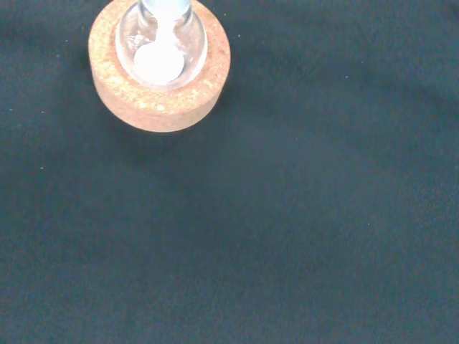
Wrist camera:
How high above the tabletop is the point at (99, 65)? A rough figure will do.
3 cm

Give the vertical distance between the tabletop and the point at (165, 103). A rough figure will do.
3 cm

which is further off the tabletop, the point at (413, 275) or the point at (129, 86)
the point at (129, 86)

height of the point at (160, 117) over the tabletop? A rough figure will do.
2 cm

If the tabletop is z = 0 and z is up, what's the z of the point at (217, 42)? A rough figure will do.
3 cm

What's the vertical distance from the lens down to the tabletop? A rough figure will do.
25 cm

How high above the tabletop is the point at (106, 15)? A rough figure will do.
3 cm

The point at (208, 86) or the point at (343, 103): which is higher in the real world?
the point at (208, 86)

